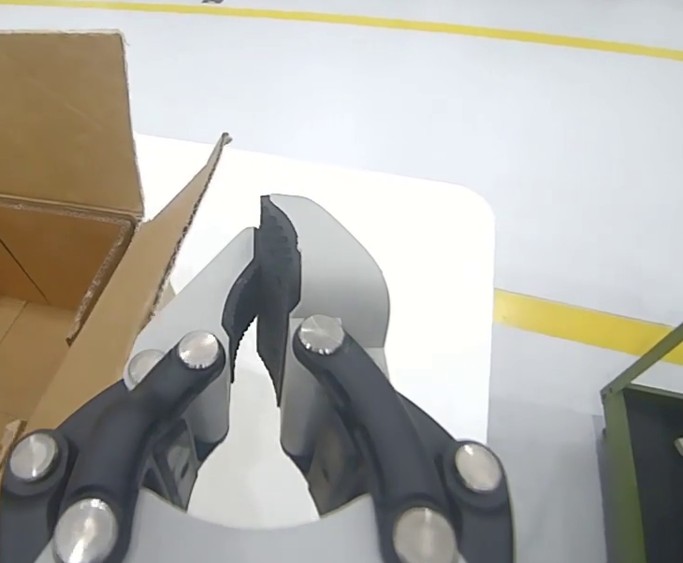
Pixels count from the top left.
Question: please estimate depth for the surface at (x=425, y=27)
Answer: roughly 207.6cm

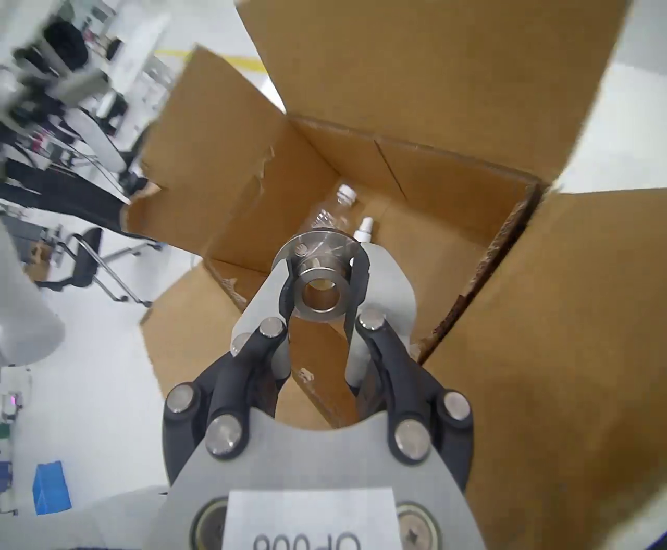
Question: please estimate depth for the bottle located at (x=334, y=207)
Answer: roughly 41.2cm

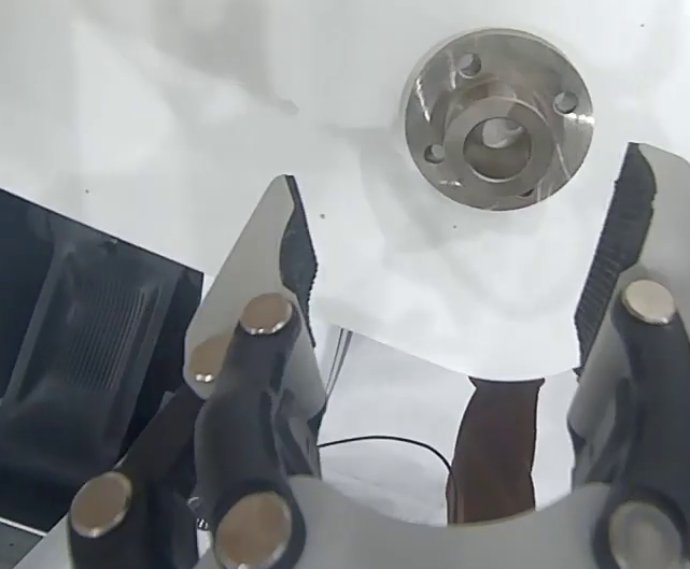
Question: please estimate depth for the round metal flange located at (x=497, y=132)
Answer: roughly 13.6cm

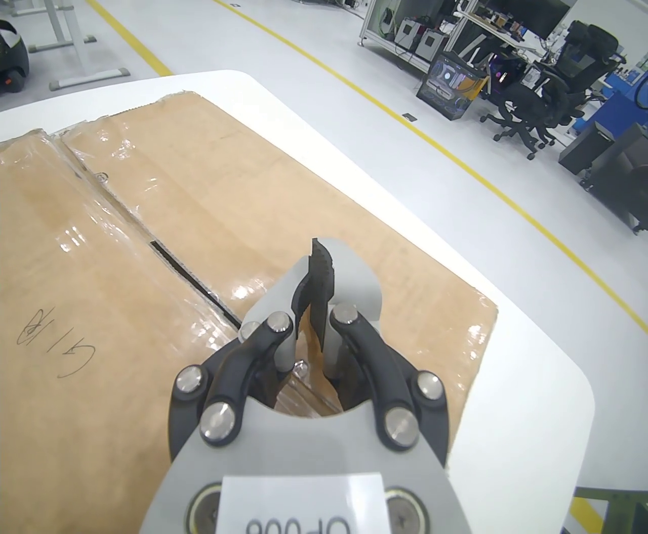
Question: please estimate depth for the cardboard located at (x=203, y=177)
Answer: roughly 16.3cm

